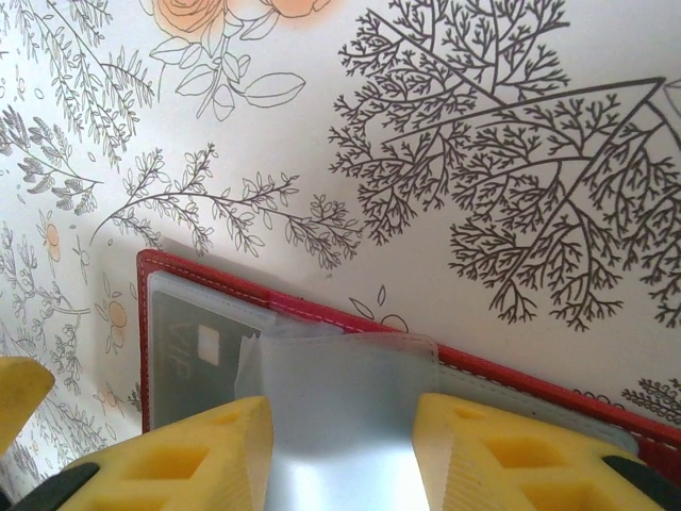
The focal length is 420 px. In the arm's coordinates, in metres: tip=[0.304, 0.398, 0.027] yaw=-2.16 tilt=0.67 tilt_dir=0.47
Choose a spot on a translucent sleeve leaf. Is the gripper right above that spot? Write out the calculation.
Translucent sleeve leaf: at (342, 394)
Where the gripper would land: (357, 406)
Gap right in the image ≈ -0.003 m
Gap up in the image ≈ 0.003 m
Image right, in the arm's axes = (cos(yaw), sin(yaw)) = (cos(-2.16), sin(-2.16)) = (-0.556, -0.831)
Image up, in the arm's axes = (-sin(yaw), cos(yaw)) = (0.831, -0.556)
Move = gap right × image right + gap up × image up = -0.003 × (-0.556, -0.831) + 0.003 × (0.831, -0.556) = (0.004, 0.001) m
Target = tip + move = (0.304, 0.398) + (0.004, 0.001) = (0.308, 0.399) m
Distance to move = √(0.004² + 0.001²) = 0.004 m
Lined up (within 0.02 m)? 0.004 < 0.02, so yes
